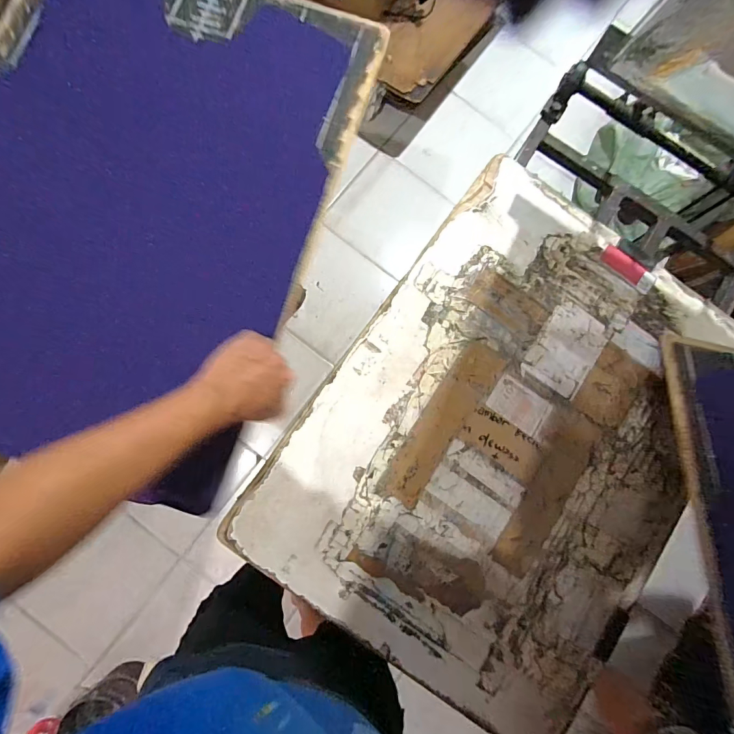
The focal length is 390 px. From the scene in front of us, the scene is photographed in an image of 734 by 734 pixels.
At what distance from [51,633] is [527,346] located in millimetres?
1602

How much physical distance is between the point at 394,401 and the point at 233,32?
67.1cm

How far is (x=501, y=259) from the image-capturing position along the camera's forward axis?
679mm

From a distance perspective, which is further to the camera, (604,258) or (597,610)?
(604,258)

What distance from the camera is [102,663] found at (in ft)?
3.947

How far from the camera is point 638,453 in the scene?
2.144 ft

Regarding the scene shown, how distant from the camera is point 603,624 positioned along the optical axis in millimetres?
598

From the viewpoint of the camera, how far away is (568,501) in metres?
0.627

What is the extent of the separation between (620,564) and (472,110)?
1751 mm

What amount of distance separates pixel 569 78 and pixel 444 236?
0.389 metres

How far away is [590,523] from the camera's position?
624 millimetres

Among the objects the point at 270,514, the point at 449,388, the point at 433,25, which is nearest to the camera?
the point at 270,514

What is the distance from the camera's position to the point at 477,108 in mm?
1658

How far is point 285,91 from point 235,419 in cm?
63.2

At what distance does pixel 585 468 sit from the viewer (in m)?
0.640

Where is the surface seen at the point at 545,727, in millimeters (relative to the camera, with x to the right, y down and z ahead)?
(271, 545, 570)

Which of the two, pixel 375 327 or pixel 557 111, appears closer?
pixel 375 327

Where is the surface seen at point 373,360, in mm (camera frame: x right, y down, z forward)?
(11, -9, 628)

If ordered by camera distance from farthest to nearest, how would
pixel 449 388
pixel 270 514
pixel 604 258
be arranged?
pixel 604 258, pixel 449 388, pixel 270 514

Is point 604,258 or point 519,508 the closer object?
point 519,508

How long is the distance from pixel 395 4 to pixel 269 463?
1698 millimetres

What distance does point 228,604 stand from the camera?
0.711 metres

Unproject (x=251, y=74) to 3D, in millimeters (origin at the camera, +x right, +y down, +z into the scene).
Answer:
(-204, -518, 706)
